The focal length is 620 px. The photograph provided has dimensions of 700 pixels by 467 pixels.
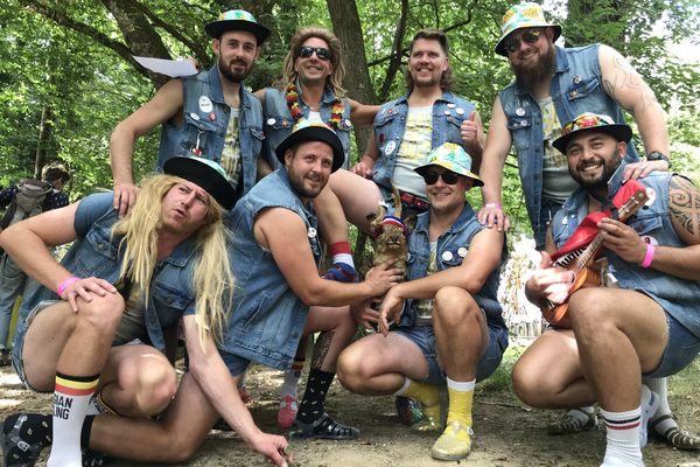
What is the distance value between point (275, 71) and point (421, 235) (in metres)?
3.21

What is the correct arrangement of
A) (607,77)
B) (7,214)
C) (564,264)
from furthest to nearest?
(7,214) → (607,77) → (564,264)

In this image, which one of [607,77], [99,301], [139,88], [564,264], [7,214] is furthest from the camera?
[139,88]

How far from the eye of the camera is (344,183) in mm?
4383

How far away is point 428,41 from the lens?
471 centimetres

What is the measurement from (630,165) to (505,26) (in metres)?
1.51

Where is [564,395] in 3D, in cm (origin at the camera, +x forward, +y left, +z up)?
(365, -126, -95)

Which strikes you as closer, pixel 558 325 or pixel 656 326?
pixel 656 326

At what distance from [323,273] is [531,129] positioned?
1839 mm

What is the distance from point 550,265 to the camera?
372 centimetres

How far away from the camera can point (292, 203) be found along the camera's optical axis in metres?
3.59

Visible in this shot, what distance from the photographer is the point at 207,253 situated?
11.5ft

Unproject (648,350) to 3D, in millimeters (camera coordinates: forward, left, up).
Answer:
(3250, -1563, -615)

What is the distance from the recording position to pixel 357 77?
7098mm

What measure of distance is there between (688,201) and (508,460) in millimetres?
1729

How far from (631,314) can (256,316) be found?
2050mm

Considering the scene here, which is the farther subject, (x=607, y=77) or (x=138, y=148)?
(x=138, y=148)

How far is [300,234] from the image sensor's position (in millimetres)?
3531

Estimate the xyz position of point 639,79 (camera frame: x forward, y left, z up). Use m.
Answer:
(4.25, -1.99, 1.05)

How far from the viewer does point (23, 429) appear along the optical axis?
3.13 meters

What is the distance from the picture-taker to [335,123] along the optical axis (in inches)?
189

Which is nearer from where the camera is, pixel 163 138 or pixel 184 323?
pixel 184 323

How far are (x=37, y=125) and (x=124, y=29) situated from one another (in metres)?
12.4
